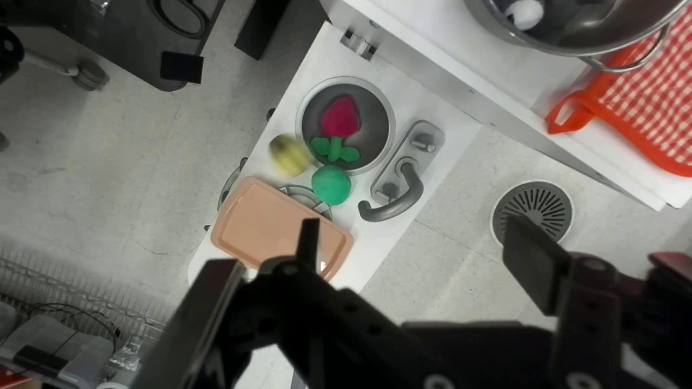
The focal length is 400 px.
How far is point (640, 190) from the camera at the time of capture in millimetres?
279

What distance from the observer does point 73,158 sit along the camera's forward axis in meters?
1.136

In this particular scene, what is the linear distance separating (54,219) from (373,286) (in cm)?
98.7

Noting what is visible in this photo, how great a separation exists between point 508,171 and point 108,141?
1.121m

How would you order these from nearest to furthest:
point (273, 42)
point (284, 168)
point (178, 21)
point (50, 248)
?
point (178, 21), point (284, 168), point (273, 42), point (50, 248)

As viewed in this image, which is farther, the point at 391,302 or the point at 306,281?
the point at 391,302

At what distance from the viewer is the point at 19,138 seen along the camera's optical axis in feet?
3.666

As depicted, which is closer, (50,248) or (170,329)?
(170,329)

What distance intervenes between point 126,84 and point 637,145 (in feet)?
3.788

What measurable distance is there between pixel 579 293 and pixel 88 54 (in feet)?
4.053

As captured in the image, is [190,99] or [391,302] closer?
[190,99]

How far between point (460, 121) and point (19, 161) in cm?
122.7

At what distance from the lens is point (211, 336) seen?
90mm

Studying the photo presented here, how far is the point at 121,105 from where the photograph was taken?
3.565 feet

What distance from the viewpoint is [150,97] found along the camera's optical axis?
3.531 feet

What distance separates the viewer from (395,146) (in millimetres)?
656

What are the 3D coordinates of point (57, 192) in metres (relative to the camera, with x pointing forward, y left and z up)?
(1.170, 0.850, 0.007)

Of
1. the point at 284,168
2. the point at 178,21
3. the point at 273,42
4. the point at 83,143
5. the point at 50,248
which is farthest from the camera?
the point at 50,248

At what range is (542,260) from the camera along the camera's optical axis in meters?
0.136

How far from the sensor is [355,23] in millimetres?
327

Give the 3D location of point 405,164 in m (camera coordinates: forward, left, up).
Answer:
(0.633, -0.096, 0.048)

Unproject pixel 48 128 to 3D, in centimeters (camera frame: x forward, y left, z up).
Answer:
(110.9, 83.0, 18.5)

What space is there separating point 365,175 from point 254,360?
0.978m
